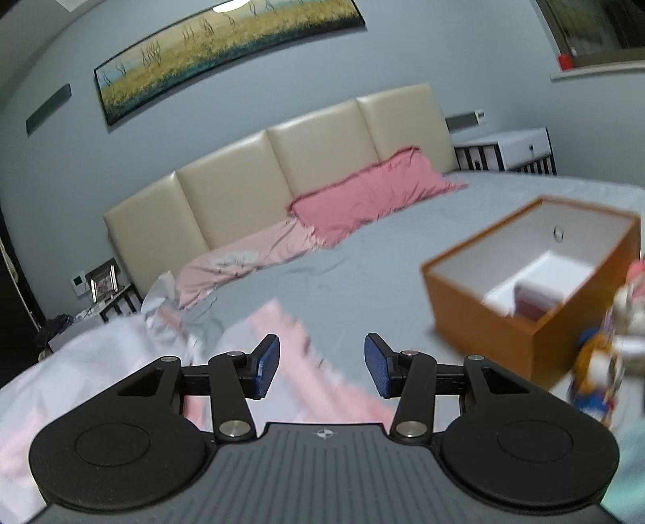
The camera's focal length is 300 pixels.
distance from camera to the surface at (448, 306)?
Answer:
The depth is 0.35 m.
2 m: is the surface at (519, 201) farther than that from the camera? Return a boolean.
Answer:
False
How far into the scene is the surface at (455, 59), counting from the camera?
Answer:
The camera is 1.41 m from the surface at (455, 59).
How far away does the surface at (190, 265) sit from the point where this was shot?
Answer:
Somewhere near 1.24 m.
